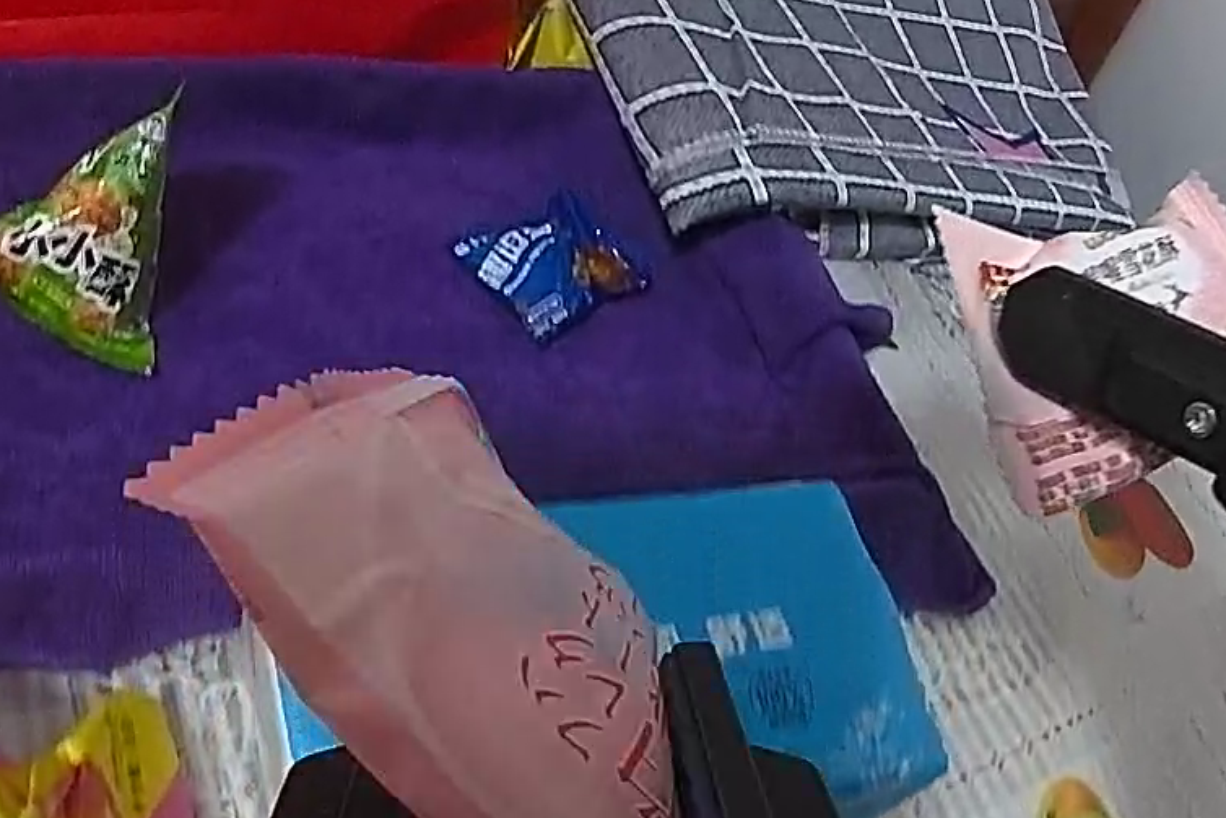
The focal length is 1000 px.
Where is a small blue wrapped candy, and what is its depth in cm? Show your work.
Pixel: (552, 264)
Opposite edges: (526, 219), (581, 321)
Apparent span = sqrt((581 - 526)^2 + (321 - 219)^2) = 116 px
Real span: about 4.1 cm
Distance = focal length * real span / apparent span = 1000 * 4.1 / 116 = 35.3 cm
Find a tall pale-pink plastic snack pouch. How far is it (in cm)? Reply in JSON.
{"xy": [438, 573], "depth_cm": 9.0}
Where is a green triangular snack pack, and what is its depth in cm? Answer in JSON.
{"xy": [80, 248], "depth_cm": 26.0}
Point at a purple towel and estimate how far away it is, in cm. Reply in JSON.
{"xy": [308, 296], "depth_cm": 32.2}
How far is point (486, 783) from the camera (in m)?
0.083
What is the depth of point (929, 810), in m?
0.272
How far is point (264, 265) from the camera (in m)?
0.324
